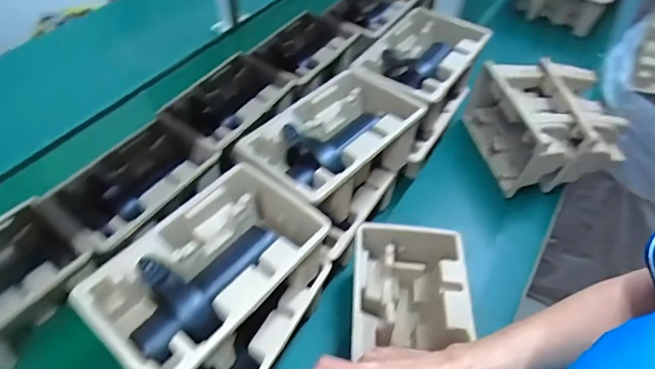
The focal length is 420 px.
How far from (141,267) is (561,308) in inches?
15.58

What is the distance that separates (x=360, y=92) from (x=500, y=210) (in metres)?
0.35

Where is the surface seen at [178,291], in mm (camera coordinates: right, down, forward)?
(-145, 103, 411)

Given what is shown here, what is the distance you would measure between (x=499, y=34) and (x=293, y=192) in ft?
3.02

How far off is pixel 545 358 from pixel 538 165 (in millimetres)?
451

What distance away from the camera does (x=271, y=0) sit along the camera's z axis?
116.9 centimetres

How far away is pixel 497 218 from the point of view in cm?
74.5

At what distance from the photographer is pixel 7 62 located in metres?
1.08

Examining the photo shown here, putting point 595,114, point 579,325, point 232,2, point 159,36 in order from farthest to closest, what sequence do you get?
point 159,36, point 232,2, point 595,114, point 579,325

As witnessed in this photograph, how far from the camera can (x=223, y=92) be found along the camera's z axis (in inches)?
29.91

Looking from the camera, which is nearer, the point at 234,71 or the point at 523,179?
the point at 523,179

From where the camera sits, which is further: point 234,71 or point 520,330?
point 234,71

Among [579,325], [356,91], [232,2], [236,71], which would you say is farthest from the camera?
[232,2]

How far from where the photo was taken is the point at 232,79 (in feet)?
2.55

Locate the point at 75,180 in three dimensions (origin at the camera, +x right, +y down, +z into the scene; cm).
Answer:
(-36.1, -0.6, 60.7)

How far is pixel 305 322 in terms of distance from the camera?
0.60 meters

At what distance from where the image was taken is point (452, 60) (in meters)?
0.66

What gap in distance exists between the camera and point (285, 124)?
1.833 feet

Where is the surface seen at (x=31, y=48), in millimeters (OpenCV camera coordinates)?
(-781, -359, 1116)

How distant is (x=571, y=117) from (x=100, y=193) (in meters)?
0.77

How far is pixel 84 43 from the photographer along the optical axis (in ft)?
3.86

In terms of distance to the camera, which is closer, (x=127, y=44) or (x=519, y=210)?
(x=519, y=210)

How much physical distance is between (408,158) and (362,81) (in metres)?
0.14
